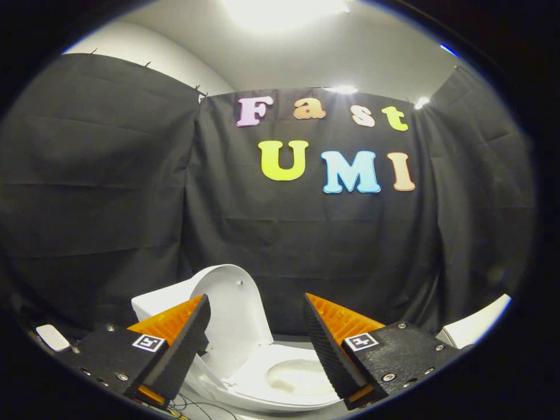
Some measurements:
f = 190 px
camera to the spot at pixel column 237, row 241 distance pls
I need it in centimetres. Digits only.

112.4

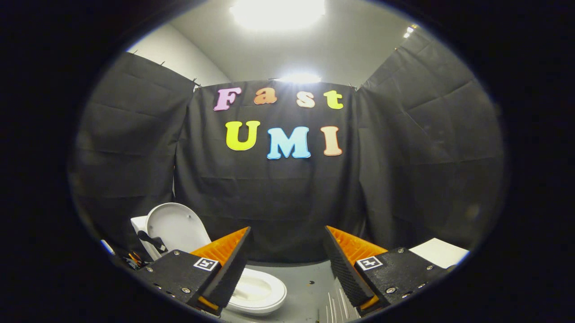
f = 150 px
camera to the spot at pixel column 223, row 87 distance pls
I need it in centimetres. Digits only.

130.3

